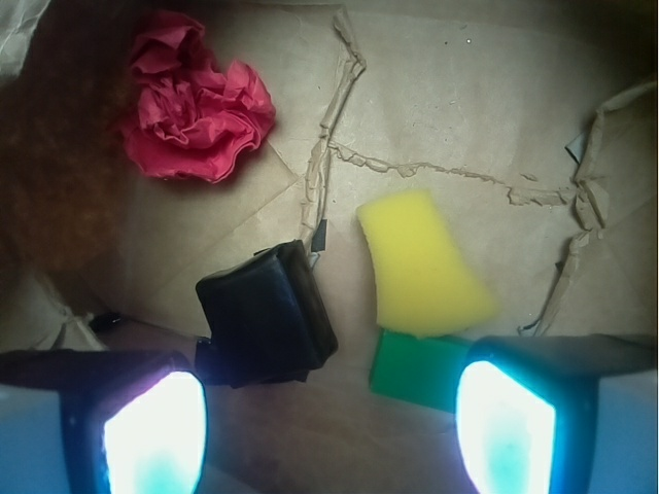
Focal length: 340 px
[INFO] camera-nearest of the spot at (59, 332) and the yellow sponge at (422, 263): the spot at (59, 332)
